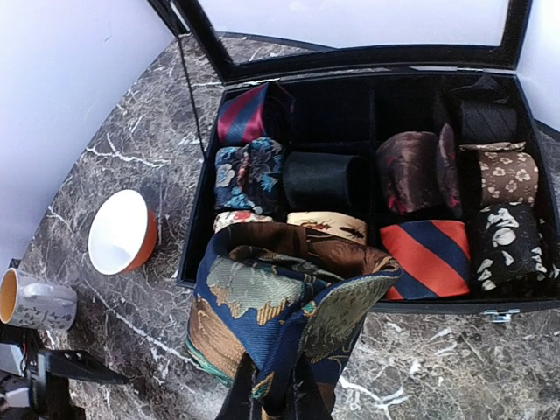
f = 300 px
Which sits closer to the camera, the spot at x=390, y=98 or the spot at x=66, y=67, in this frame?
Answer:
the spot at x=390, y=98
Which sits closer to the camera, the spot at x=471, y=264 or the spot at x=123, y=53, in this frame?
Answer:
the spot at x=471, y=264
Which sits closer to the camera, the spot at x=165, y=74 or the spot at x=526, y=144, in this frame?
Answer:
the spot at x=526, y=144
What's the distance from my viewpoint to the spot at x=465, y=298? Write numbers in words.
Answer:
twenty centimetres
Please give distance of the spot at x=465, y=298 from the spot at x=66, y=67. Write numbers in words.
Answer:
seventy-seven centimetres
